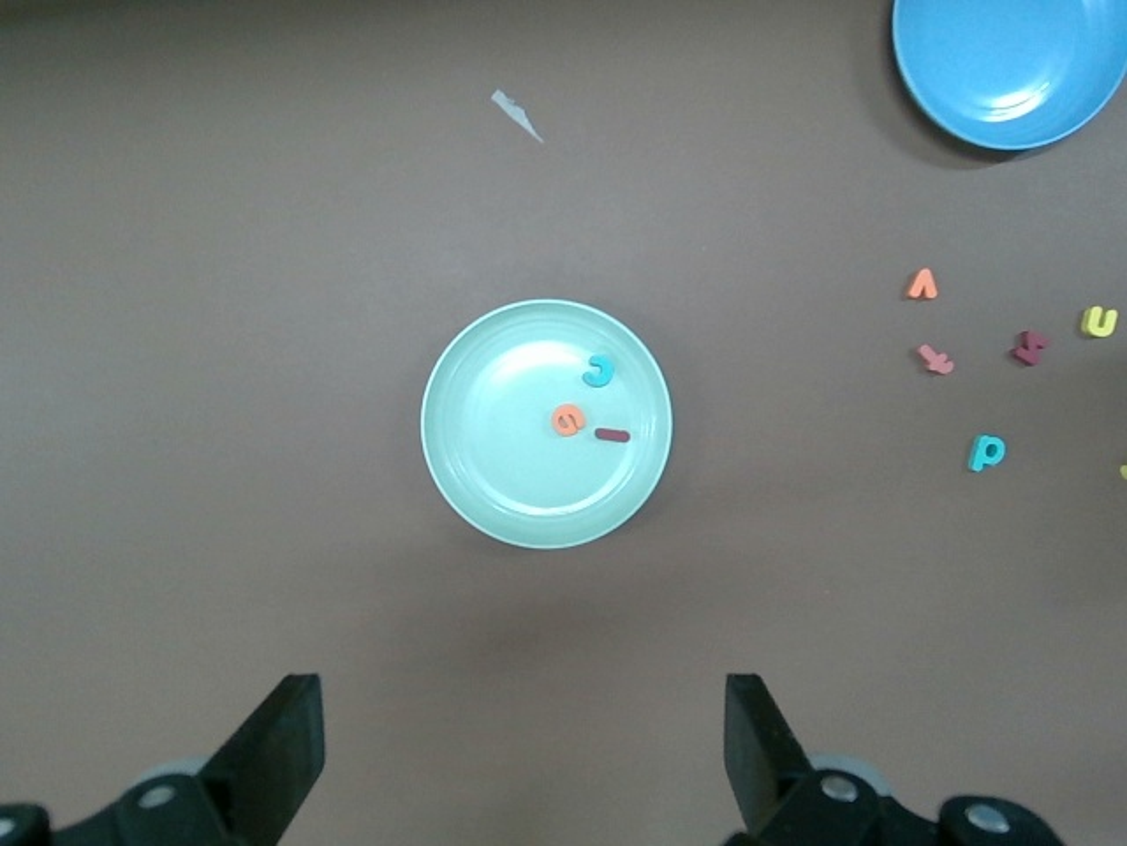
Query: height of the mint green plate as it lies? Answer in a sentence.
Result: It's 2.1 cm tall.
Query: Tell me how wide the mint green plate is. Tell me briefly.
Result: 19.7 cm wide.
